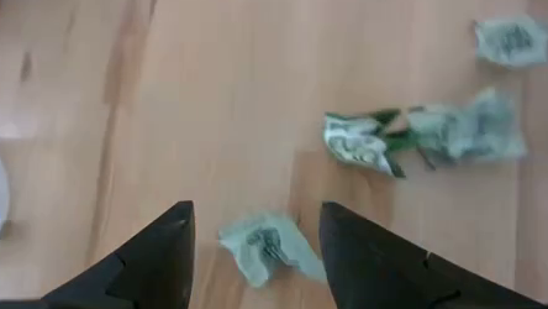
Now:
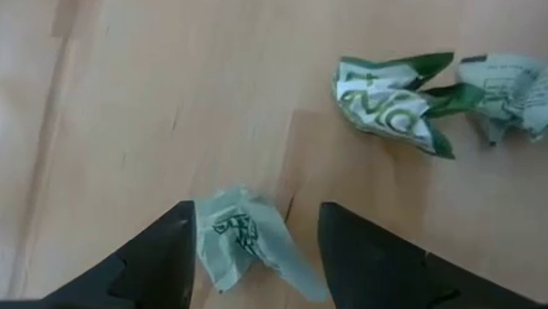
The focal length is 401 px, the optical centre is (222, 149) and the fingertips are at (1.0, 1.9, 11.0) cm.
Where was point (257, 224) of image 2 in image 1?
[277, 235]
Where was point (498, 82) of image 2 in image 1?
[432, 125]
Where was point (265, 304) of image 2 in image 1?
[288, 295]
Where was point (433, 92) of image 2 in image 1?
[391, 135]
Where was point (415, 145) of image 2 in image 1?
[380, 172]
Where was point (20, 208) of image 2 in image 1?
[85, 243]
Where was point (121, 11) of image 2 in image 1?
[158, 83]
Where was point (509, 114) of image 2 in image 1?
[440, 147]
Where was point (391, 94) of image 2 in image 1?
[362, 138]
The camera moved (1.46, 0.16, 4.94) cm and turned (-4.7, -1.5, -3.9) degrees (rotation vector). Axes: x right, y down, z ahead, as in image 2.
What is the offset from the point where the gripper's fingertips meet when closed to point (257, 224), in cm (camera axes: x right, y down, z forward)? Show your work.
Match in image 1: (277, 235)
Lens distortion: small
With the camera's turn undone = (277, 235) rotated by (4.7, 1.5, 3.9) degrees = (282, 205)
Parallax in x = 282 − 257 = 25 px
Pixels from centre = 282 − 222 = 60 px
Depth = (focal length × move right − pixels from centre × move ahead) ÷ parallax = (401 × 1.46 − 60 × 4.94) ÷ 25 = (585.46 − 296.4) ÷ 25 = 289.06 ÷ 25 = 11.6 cm
Right of the camera = (x − centre x) × depth ÷ focal length = (257 − 222) × 11.6 ÷ 401 = 1.0 cm
Down from the camera = (y − centre y) × depth ÷ focal length = (224 − 149) × 11.6 ÷ 401 = 2.2 cm
Offset = (right, down, depth) − fingertips = (1.0, 2.2, 11.6) − (1.0, 1.9, 11.0) = (0.0, 0.3, 0.6) cm
If I closed now, would that point be between the fingertips? maybe
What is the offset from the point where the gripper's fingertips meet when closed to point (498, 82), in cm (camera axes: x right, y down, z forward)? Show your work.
Match in image 1: (432, 125)
Lens distortion: small
With the camera's turn undone = (432, 125) rotated by (4.7, 1.5, 3.9) degrees = (449, 106)
Parallax in x = 449 − 498 = -49 px
Pixels from centre = 449 − 222 = 227 px
Depth = (focal length × move right − pixels from centre × move ahead) ÷ parallax = (401 × 1.46 − 227 × 4.94) ÷ (-49) = (585.46 − 1121.38) ÷ (-49) = -535.92 ÷ (-49) = 10.9 cm
Right of the camera = (x − centre x) × depth ÷ focal length = (498 − 222) × 10.9 ÷ 401 = 7.5 cm
Down from the camera = (y − centre y) × depth ÷ focal length = (82 − 149) × 10.9 ÷ 401 = -1.8 cm
Offset = (right, down, depth) − fingertips = (7.5, -1.8, 10.9) − (1.0, 1.9, 11.0) = (6.5, -3.7, -0.1) cm
If I closed now, would that point be between the fingertips? no
